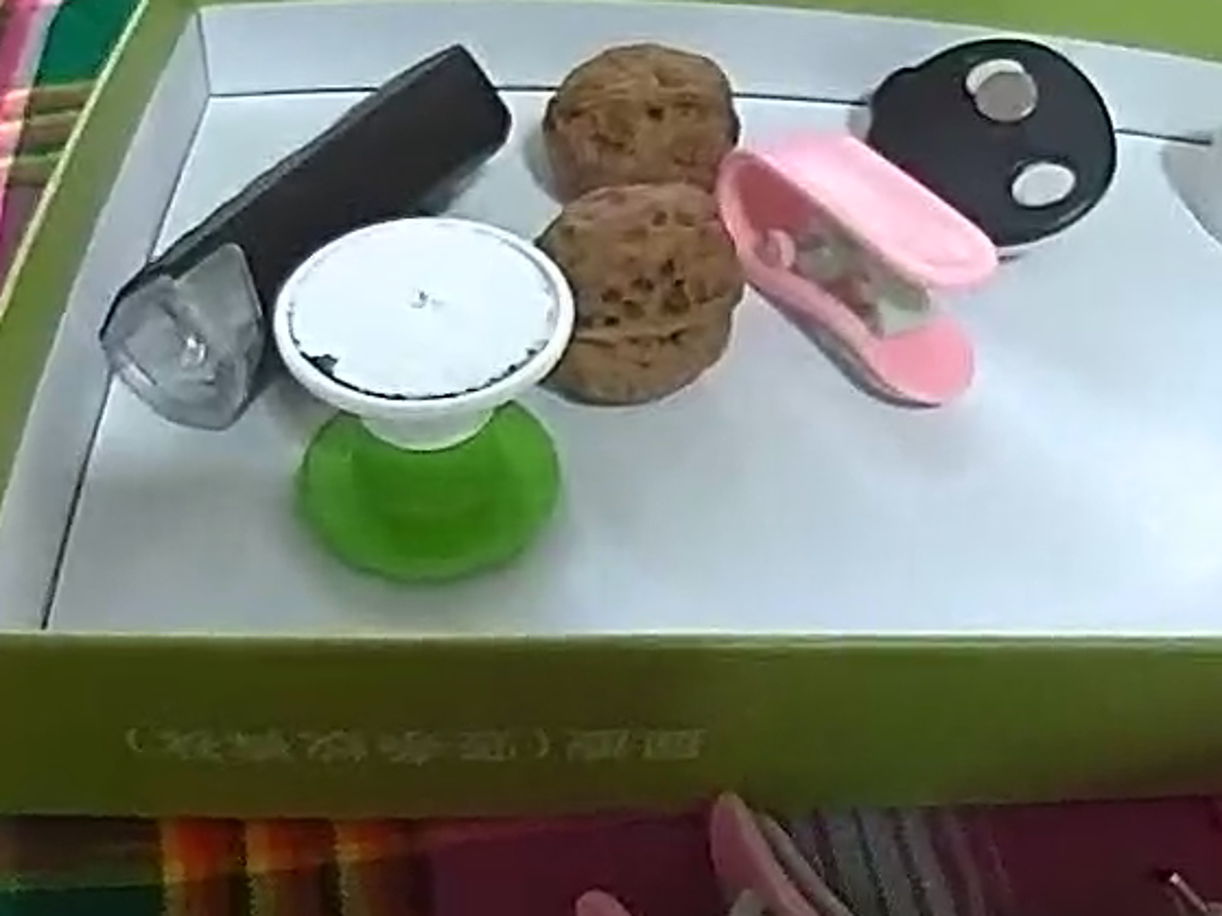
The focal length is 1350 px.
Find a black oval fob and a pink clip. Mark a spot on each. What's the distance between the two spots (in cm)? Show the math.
Black oval fob: pixel (995, 123), depth ≈ 20.1 cm
Pink clip: pixel (827, 221), depth ≈ 18.1 cm
Gap across the image ≈ 3.7 cm
Depth gap = 20.1 − 18.1 = 2.0 cm
Straight-line distance = √(gap across the image² + depth gap²) = √(3.7² + 2.0²) = 4.2 cm
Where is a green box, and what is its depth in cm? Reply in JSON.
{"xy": [1190, 547], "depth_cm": 18.6}
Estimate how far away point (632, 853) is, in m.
0.15
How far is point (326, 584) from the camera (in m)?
0.16
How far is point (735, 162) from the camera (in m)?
0.19
